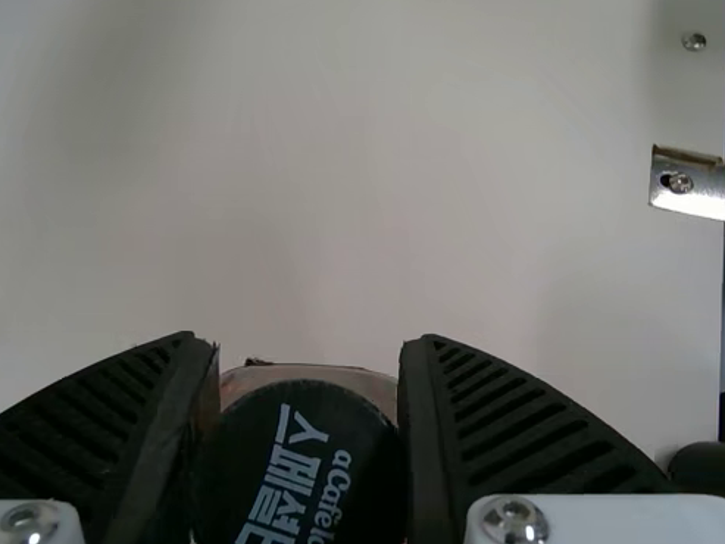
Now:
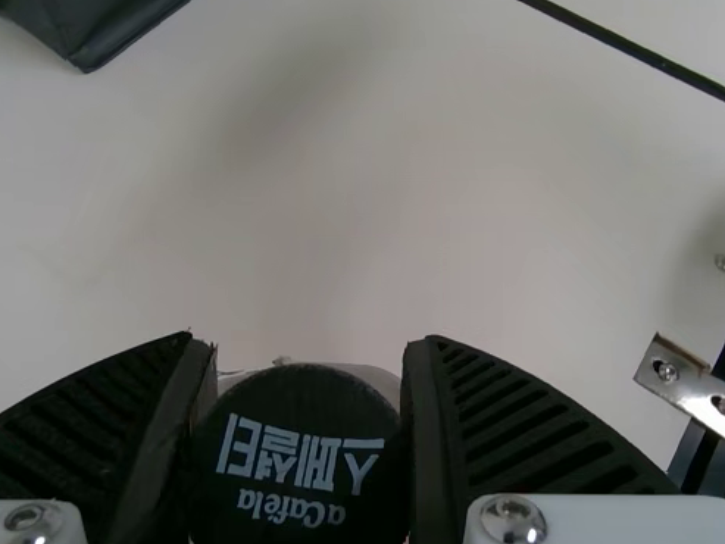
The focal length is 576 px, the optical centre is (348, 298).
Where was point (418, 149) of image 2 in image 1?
[315, 37]
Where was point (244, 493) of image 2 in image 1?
moved
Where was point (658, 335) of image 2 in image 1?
[656, 148]
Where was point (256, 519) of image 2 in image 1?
moved
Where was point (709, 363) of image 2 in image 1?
[719, 156]
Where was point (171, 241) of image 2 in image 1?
[72, 252]
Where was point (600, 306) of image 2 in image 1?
[583, 139]
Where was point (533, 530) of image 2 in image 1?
on the gripper
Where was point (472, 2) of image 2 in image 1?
out of view
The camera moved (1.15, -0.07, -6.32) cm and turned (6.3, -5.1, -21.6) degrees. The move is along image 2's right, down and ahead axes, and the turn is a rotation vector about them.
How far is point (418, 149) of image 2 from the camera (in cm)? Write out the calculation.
Match in image 1: (315, 37)
Lens distortion: small
Without the rotation = (315, 37) rotated by (-6.3, 5.1, 21.6) degrees = (449, 123)
Shift in x = 449 - 418 = 31 px
Pixels from centre = 449 - 348 = 101 px
Depth = (focal length · move right - pixels from centre · move ahead) / shift = (576 · 1.15 - 101 · (-6.32)) / 31 = (662.4 - (-638.32)) / 31 = 1300.72 / 31 = 42.0 cm
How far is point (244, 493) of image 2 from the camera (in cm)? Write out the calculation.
Match in image 1: it moved, so can't triangulate
Depth ≈ 9.5 cm
